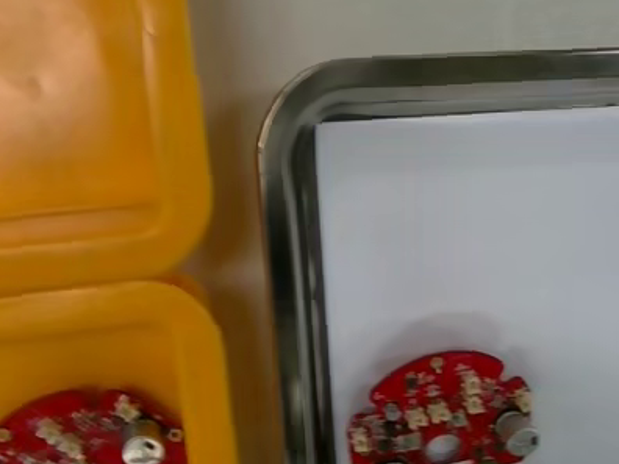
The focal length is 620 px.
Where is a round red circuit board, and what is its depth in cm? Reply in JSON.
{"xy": [441, 428], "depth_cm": 29.1}
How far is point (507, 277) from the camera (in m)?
0.295
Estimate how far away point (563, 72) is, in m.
0.252
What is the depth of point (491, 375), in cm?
28.8
